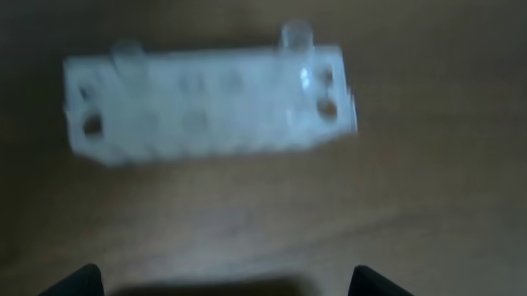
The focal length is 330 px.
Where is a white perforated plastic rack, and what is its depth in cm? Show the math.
Position in the image: (171, 106)
Edge pixels: (67, 115), (345, 79)
Apparent size = √((345 − 67)² + (115 − 79)²) = 280 px
Physical size ≈ 18.7 cm
Distance = focal length × physical size ÷ apparent size = 330 × 18.7 ÷ 280 = 22.0 cm
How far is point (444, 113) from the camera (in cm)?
33.2
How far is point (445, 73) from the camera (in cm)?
33.9
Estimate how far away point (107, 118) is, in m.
0.205
